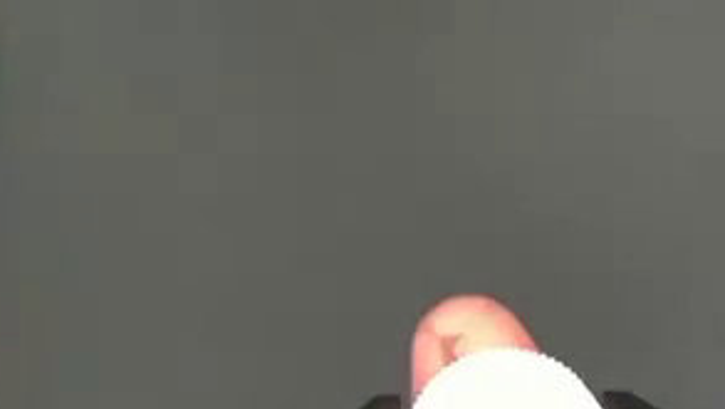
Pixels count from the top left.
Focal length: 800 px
**Question:** I'd like the distance from the camera to the surface at 642,219. Use mm.
**Answer:** Approximately 271 mm.

**Question:** I'd like the distance from the camera to the surface at 288,125. Use mm.
**Answer:** Approximately 305 mm.

**Question:** I'd like the distance from the camera to the surface at 171,135. Use mm.
**Answer:** Approximately 316 mm.

**Question:** I'd like the distance from the camera to the surface at 364,189. Use mm.
**Answer:** Approximately 296 mm.

